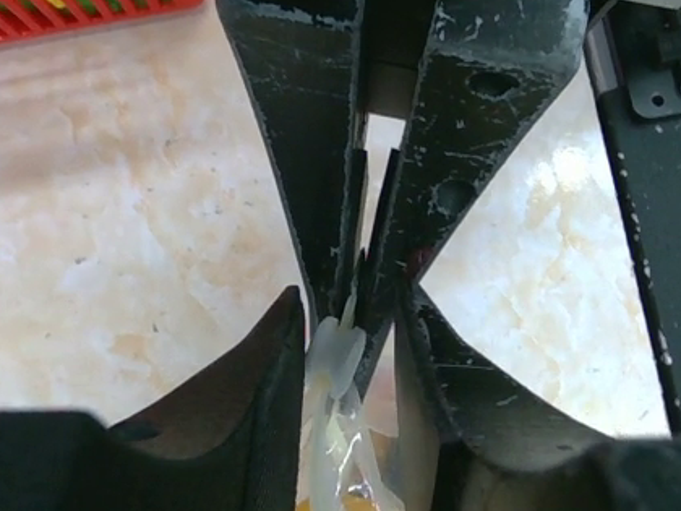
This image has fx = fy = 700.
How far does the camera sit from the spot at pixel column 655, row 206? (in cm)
Roughly 37.8 cm.
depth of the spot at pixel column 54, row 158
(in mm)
Roughly 412 mm.
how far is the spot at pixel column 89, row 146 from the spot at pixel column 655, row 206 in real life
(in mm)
Roughly 324 mm.
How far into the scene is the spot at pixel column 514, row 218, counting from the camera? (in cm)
Roughly 38.5 cm.
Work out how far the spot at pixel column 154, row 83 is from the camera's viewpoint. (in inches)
Roughly 16.4 in.
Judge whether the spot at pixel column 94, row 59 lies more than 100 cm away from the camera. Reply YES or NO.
NO.
